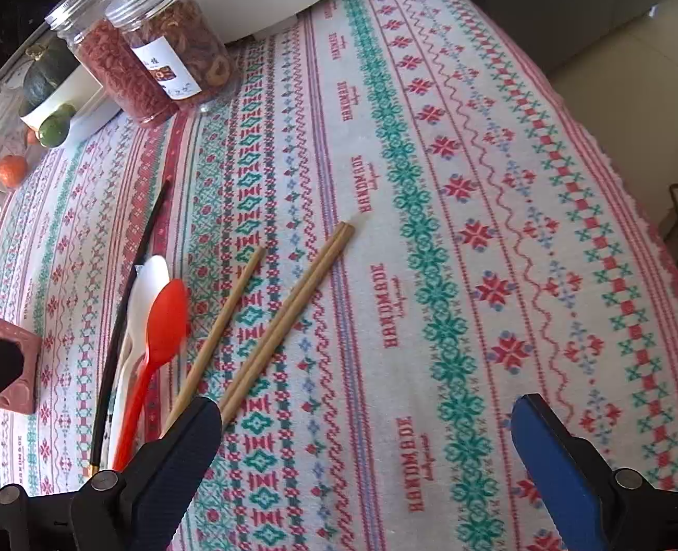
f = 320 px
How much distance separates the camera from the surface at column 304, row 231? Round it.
The image puts the surface at column 304, row 231 at a depth of 20 centimetres.
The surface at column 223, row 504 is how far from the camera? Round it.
Measured from the camera, the surface at column 223, row 504 is 16 centimetres away.
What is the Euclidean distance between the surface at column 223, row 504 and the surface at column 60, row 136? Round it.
The segment joining the surface at column 223, row 504 and the surface at column 60, row 136 has a length of 32 centimetres.
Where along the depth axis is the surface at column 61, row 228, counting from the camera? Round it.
From the lens, the surface at column 61, row 228 is about 28 centimetres away.
